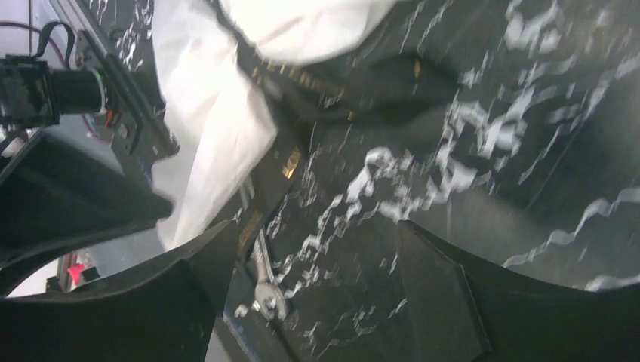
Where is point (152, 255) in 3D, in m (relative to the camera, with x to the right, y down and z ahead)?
(-0.269, 0.114, 0.521)

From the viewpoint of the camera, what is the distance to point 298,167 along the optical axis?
28.0 cm

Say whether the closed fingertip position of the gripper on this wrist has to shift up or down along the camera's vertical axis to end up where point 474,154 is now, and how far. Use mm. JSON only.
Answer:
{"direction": "up", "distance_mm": 36}

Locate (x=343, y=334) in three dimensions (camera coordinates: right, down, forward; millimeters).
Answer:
(21, 135, 293)

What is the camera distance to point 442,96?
0.638ft

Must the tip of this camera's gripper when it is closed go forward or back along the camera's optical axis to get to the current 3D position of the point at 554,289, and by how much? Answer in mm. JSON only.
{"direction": "back", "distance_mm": 83}

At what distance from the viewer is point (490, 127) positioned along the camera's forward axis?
7.18 inches

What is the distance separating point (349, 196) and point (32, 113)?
1.334 ft

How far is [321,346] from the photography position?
316mm

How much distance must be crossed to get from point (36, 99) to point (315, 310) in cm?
41.3

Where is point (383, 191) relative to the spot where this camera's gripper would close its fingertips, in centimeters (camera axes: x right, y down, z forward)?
(4.7, -1.4, 8.5)

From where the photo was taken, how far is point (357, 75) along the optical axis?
0.22 metres

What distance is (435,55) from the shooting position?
191mm

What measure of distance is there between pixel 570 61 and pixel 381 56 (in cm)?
10.1

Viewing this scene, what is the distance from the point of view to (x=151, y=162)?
0.45 metres

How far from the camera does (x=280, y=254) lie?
0.32 meters

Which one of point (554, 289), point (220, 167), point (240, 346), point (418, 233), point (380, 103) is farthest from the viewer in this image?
point (240, 346)

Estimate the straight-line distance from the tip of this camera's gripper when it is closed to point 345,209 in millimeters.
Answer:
112

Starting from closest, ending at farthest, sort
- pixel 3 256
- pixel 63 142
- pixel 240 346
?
pixel 3 256 < pixel 63 142 < pixel 240 346

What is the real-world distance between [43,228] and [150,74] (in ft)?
0.94

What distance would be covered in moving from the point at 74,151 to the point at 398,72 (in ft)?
0.64

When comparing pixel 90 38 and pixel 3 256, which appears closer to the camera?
pixel 3 256

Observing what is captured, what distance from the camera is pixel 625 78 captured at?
0.14 m

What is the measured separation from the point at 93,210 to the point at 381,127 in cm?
18.3

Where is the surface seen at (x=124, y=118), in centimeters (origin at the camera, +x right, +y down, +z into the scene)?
(-27.9, -9.5, 46.3)

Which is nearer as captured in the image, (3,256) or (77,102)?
(3,256)

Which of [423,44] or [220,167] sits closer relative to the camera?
[423,44]
